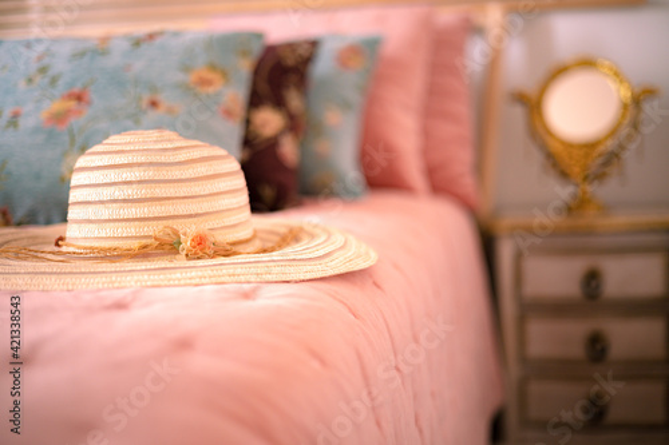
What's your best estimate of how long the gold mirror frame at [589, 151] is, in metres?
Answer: 0.400
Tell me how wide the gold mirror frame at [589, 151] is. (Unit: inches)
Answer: 10.8
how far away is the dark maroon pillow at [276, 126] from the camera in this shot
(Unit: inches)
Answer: 86.1
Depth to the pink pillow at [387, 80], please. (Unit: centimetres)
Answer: 246.2
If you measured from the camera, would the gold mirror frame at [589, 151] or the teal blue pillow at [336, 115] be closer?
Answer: teal blue pillow
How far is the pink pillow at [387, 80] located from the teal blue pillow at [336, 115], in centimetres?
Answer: 21.1
